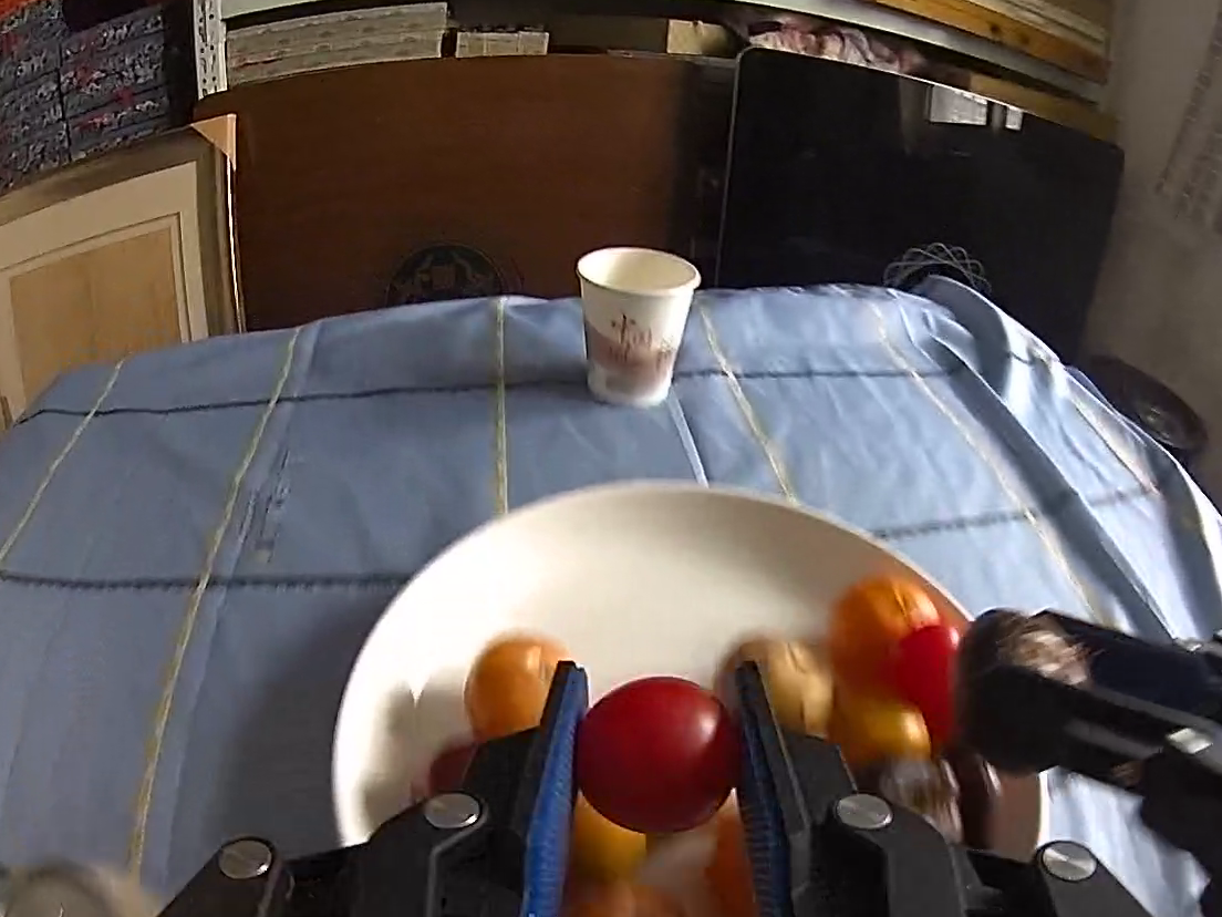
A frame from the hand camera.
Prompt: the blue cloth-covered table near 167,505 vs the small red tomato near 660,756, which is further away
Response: The blue cloth-covered table

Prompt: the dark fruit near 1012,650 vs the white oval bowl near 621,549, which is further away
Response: The white oval bowl

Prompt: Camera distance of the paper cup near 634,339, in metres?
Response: 0.394 meters

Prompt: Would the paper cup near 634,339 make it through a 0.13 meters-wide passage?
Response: Yes

